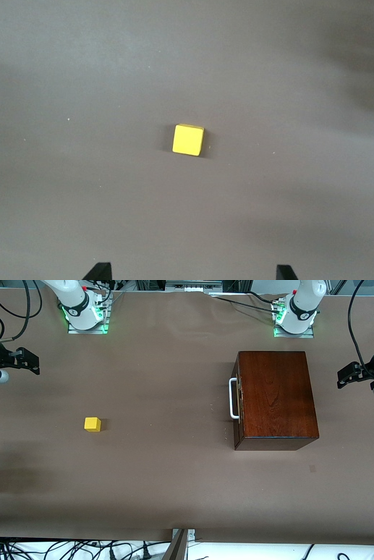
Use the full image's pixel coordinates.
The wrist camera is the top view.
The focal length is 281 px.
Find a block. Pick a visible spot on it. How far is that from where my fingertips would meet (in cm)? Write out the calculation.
Where the fingertips would meet: pixel (196, 271), depth ~ 16.4 cm
Block: pixel (188, 140), depth ~ 51.0 cm
Ahead = object depth - fingertip depth = 51.0 - 16.4 = 34.6 cm
Right of the fingertips ~ -3.8 cm
Down from the fingertips ~ -11.4 cm
Straight-line distance = sqrt(ahead**2 + right**2 + down**2) = sqrt(34.6**2 + (-3.8)**2 + (-11.4)**2) = 36.6 cm
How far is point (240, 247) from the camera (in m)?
0.607
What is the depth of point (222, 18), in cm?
50.8
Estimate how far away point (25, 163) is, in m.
0.570
